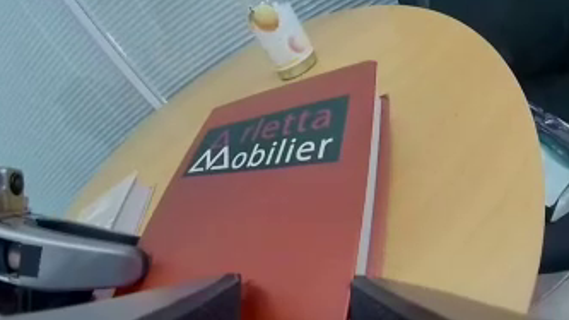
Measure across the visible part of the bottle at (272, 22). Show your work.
Actual size: about 6.4 cm
Opposite edges: (253, 33), (292, 11)
Size in the image = sqrt((292 - 253)^2 + (33 - 11)^2) = 45 px
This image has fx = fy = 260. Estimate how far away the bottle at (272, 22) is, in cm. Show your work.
Distance = focal length * actual size / size in the image = 260 * 6.4 / 45 = 37.0 cm
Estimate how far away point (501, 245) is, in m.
0.108
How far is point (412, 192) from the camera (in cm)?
16.0
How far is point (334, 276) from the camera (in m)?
0.103
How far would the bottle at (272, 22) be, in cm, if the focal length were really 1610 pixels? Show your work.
Distance = focal length * actual size / size in the image = 1610 * 6.4 / 45 = 229.0 cm
